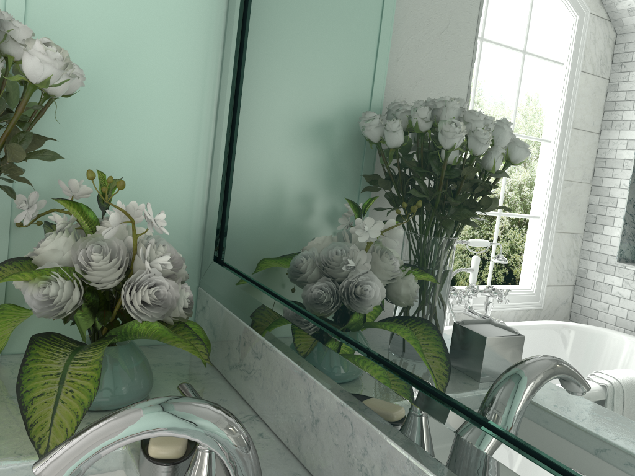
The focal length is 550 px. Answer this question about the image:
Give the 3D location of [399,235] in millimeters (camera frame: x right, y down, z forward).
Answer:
(99, 25, 664)

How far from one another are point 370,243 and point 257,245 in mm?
352

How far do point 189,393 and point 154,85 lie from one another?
2.21 feet

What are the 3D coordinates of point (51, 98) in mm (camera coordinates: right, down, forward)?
(-453, -197, 934)

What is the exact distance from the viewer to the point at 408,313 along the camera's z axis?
0.64m

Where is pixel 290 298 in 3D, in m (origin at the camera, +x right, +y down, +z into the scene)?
(-0.04, 0.14, 0.89)

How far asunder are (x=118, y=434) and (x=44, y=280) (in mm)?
422

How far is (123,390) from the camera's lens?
899 millimetres

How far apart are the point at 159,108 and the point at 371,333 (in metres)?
0.71

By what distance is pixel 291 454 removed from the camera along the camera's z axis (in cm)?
84

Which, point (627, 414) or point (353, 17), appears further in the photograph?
point (353, 17)

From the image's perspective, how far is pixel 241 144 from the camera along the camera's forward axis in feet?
3.65

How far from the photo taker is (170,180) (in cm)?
119

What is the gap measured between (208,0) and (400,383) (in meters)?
0.91

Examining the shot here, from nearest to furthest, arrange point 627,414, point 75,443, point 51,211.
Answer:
point 627,414
point 75,443
point 51,211

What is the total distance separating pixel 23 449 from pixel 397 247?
0.59m

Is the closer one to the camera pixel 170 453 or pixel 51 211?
pixel 170 453

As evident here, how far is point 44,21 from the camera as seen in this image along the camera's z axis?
3.38 feet

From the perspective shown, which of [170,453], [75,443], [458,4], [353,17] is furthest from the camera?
[353,17]

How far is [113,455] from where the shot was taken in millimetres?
803

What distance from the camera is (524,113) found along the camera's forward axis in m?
0.52

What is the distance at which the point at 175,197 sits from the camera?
1.20m
